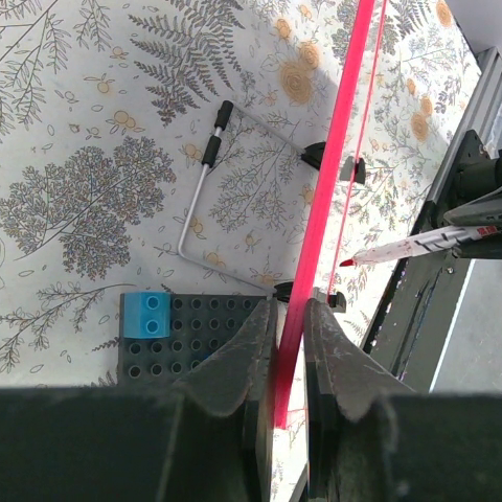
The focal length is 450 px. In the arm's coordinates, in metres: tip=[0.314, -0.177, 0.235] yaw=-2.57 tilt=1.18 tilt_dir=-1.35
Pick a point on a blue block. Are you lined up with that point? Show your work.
Blue block: pixel (144, 305)
Spot straight below the gripper: (97, 324)
Offset right in the picture: about 0.023 m
Offset up in the picture: about 0.014 m
Picture right, in the arm's axes = (cos(yaw), sin(yaw)) = (cos(-2.57), sin(-2.57)) = (-0.841, -0.541)
Picture up, in the arm's axes = (-sin(yaw), cos(yaw)) = (0.541, -0.841)
Move = offset right * picture right + offset up * picture up = 0.023 * (-0.841, -0.541) + 0.014 * (0.541, -0.841) = (-0.012, -0.024) m
Target = tip + move = (0.314, -0.177) + (-0.012, -0.024) = (0.302, -0.201) m
Distance to move = sqrt((-0.012)^2 + (-0.024)^2) = 0.027 m
Lined up (within 0.02 m)? 0.027 >= 0.02, so no
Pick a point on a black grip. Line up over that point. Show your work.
Black grip: pixel (224, 112)
Spot straight below the gripper: (97, 324)
Offset right in the picture: about 0.089 m
Offset up in the picture: about 0.189 m
Picture right, in the arm's axes = (cos(yaw), sin(yaw)) = (cos(-2.57), sin(-2.57)) = (-0.841, -0.541)
Picture up, in the arm's axes = (-sin(yaw), cos(yaw)) = (0.541, -0.841)
Move = offset right * picture right + offset up * picture up = 0.089 * (-0.841, -0.541) + 0.189 * (0.541, -0.841) = (0.027, -0.207) m
Target = tip + move = (0.314, -0.177) + (0.027, -0.207) = (0.341, -0.384) m
Distance to move = sqrt(0.027^2 + (-0.207)^2) = 0.209 m
Already lined up (within 0.02 m)? 0.209 >= 0.02, so no
